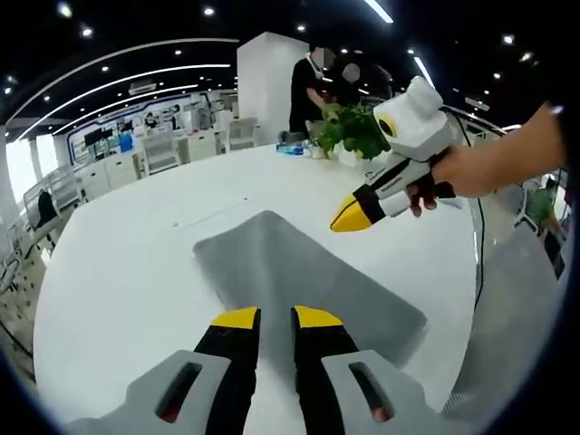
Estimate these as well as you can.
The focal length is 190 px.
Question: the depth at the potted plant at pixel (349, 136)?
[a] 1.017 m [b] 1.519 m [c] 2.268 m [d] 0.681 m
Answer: d

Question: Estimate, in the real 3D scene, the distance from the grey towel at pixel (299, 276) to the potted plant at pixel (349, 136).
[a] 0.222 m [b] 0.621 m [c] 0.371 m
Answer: b

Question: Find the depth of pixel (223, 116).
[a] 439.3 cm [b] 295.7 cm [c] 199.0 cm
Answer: b

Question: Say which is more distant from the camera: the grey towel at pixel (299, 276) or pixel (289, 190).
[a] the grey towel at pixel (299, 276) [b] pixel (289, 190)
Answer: b

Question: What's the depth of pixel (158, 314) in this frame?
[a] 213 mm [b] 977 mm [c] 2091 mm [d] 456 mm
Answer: a

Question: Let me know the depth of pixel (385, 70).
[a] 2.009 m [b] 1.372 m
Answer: b

